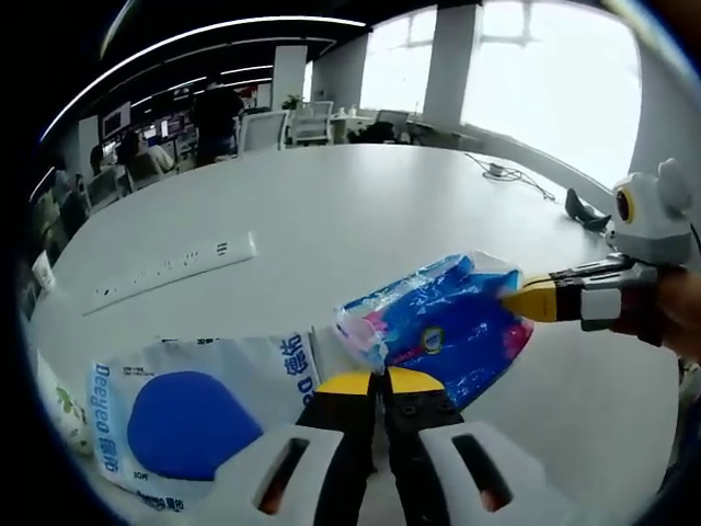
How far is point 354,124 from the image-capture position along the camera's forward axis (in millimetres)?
2532

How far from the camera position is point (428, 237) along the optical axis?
0.291 m

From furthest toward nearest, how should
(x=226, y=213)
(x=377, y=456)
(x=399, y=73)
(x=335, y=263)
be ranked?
(x=399, y=73), (x=226, y=213), (x=335, y=263), (x=377, y=456)

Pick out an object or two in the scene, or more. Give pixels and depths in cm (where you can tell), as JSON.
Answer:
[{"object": "table stand office chairs", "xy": [279, 125], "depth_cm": 149.6}, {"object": "white table", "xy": [329, 208], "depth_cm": 32.7}, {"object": "long white power strip", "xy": [170, 271]}]

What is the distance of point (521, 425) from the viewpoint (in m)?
0.112

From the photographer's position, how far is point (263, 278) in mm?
204

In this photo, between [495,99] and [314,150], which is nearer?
[314,150]

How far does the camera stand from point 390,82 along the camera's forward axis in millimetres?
2653

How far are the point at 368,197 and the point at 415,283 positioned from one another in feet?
0.786

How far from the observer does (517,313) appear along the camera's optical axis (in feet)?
0.500

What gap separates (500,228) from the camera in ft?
1.129

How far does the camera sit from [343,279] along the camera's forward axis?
21.4 cm

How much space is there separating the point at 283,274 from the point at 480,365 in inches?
7.35

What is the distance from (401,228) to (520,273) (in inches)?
6.74

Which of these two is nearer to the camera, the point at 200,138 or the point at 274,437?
the point at 274,437

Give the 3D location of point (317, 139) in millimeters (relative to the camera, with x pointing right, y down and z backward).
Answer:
(-718, -1667, -2573)

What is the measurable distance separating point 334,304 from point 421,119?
304.4 centimetres

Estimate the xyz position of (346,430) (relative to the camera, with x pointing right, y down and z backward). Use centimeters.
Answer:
(-0.9, 5.3, -6.3)
